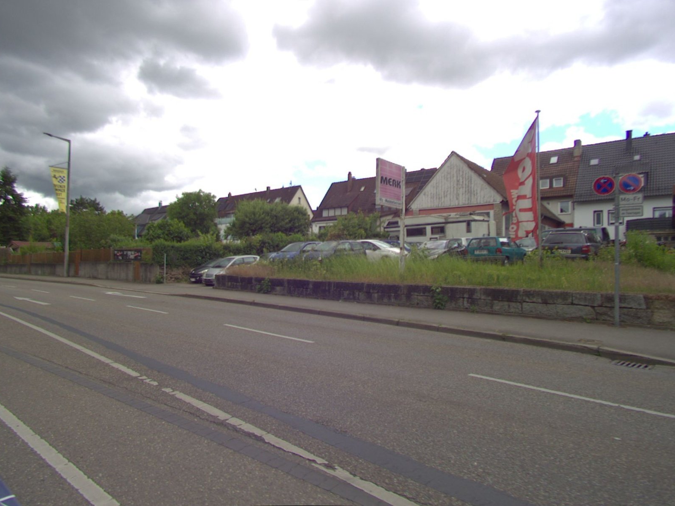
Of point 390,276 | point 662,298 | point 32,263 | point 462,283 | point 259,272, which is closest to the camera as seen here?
point 662,298

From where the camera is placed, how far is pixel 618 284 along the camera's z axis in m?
10.2

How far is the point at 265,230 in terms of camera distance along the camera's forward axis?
1358 inches

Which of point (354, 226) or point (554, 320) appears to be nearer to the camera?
point (554, 320)

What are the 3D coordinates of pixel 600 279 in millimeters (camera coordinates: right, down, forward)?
(6585, 644, 11147)

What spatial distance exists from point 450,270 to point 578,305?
426 cm

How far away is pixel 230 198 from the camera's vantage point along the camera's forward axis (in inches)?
3030

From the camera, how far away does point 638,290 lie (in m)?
9.99

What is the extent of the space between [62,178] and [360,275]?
30.4m

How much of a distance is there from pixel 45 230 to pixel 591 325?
68.6 meters

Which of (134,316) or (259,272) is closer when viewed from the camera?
(134,316)

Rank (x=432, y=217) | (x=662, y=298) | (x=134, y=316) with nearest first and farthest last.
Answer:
(x=662, y=298) → (x=134, y=316) → (x=432, y=217)

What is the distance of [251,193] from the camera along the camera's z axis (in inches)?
2919

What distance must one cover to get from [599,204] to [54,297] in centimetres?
4403

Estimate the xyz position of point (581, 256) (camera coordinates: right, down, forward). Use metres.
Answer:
(8.34, 0.10, 15.14)

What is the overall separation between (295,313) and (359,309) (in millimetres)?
1837

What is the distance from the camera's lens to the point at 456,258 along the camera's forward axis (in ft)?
48.4

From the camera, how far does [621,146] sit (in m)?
43.4

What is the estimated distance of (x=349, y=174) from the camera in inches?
2335

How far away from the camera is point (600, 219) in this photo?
41.3 m

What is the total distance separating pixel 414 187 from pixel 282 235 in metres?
24.4

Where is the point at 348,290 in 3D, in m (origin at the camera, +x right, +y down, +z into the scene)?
(0.34, 1.24, 14.24)

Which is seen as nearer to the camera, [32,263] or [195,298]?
[195,298]
